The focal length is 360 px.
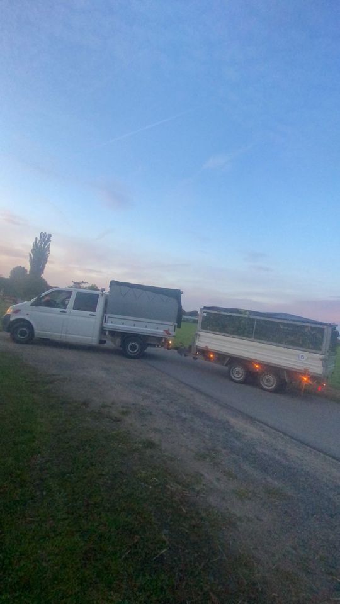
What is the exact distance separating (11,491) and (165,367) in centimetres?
957

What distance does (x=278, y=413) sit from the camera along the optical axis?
838 cm

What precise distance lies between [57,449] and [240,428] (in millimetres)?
3525

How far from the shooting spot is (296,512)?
3953mm

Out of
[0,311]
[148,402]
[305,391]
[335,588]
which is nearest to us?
[335,588]

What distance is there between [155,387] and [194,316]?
5523 mm

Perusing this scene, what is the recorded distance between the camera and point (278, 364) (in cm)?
1070

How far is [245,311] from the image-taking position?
462 inches

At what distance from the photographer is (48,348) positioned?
12.4 m

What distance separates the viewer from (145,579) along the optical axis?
2.61 m

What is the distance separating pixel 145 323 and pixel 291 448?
8.17 metres

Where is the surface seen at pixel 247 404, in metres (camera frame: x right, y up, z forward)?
(1.91, -2.51, 8.80)

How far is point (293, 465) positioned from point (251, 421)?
6.39ft

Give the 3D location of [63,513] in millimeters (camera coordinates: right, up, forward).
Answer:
(-938, -1862, 3154)

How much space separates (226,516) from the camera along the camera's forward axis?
11.9ft

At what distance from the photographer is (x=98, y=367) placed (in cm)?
1057

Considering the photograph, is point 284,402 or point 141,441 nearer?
point 141,441

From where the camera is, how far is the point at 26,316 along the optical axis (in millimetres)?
12500

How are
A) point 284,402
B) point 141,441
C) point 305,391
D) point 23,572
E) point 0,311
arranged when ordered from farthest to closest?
point 0,311, point 305,391, point 284,402, point 141,441, point 23,572

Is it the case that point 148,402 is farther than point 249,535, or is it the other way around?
point 148,402

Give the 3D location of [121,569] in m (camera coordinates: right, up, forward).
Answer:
(-0.35, -1.97, 2.64)

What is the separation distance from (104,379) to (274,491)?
18.1ft
